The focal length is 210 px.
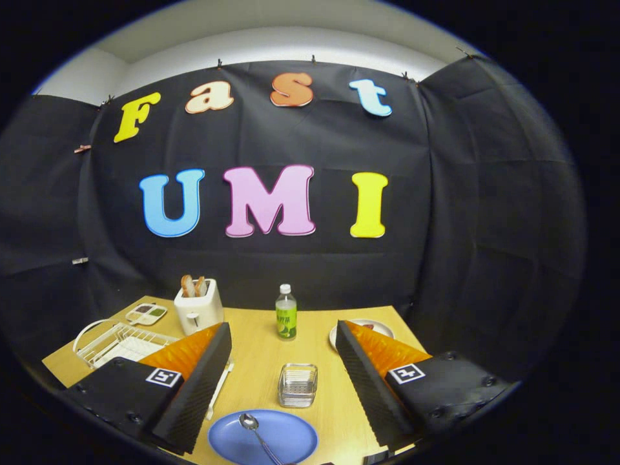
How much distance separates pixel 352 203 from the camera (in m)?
0.832

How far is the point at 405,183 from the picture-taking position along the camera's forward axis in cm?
85.7

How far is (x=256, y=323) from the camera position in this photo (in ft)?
2.200

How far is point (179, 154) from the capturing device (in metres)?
0.707

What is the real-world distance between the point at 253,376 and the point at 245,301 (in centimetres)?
44.5

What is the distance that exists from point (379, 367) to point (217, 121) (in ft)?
3.205

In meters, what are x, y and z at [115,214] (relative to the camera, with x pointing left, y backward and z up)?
(0.910, -0.684, 0.114)

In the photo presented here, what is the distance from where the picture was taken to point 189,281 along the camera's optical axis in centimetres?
57.7

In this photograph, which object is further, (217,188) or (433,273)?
(433,273)

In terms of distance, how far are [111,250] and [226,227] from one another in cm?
66.5

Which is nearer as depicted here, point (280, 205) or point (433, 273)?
point (280, 205)

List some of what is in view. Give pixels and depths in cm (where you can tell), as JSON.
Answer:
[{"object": "metal spoon", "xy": [252, 425]}, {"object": "white toaster", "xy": [199, 307], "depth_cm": 49.6}, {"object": "small clear basket", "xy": [298, 385]}, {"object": "green-labelled bottle", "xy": [286, 313], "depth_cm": 54.5}, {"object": "white plate", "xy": [384, 329]}, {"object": "small tray", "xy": [146, 314], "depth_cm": 56.7}]

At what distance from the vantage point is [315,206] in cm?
81.2

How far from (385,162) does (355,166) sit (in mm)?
151

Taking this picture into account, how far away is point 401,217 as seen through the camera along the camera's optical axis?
0.874m

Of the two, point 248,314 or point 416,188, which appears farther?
point 416,188

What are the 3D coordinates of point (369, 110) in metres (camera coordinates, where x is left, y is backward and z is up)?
(-0.293, -0.792, 0.644)

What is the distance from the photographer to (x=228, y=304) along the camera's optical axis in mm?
813
